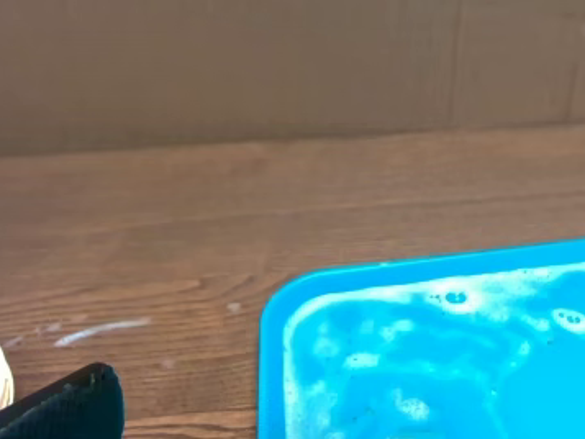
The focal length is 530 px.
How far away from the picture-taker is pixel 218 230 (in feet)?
1.534

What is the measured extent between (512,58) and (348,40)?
0.603 ft

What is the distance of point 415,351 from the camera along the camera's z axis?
31.6 centimetres

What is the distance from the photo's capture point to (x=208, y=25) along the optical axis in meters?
0.570

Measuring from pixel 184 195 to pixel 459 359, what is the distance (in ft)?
1.035

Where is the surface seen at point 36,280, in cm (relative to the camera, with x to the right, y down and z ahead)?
(-18.8, 4.5, 43.2)

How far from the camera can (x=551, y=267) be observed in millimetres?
364

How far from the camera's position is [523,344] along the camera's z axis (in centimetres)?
30.9

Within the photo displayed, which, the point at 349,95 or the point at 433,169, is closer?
the point at 433,169

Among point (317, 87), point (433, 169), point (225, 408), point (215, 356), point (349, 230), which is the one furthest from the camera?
point (317, 87)

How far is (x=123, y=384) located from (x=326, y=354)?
4.69 inches

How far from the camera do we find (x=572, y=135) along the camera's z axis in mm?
563

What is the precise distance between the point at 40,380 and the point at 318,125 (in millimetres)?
389

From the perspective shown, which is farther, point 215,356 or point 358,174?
point 358,174

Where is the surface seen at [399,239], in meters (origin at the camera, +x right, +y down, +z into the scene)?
(0.087, 0.017, 0.426)

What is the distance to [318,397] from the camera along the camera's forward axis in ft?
0.978

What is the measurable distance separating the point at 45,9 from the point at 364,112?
345 millimetres

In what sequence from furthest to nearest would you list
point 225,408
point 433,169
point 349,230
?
point 433,169 → point 349,230 → point 225,408

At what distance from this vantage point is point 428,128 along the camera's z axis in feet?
2.003

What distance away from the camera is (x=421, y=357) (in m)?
0.311

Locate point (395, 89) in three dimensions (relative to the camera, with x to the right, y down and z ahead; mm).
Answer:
(117, -147, 588)

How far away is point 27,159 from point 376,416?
1.704 ft
